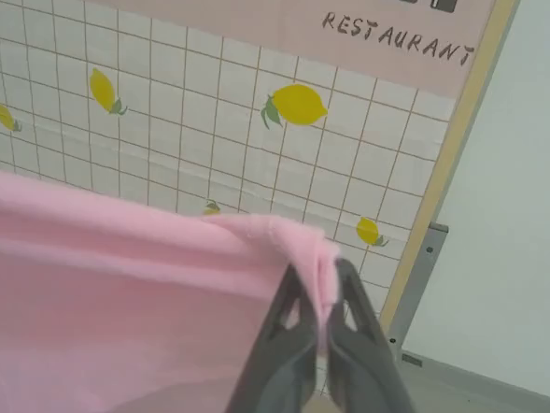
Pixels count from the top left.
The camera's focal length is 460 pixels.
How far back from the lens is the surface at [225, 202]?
approximately 69.0 cm
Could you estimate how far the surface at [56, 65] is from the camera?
approximately 68.8 cm
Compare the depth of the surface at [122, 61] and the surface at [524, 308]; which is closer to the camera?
the surface at [122, 61]
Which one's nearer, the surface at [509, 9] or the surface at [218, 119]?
the surface at [509, 9]
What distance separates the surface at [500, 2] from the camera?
approximately 47.3 cm
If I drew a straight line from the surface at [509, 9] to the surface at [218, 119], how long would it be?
approximately 37.3 cm
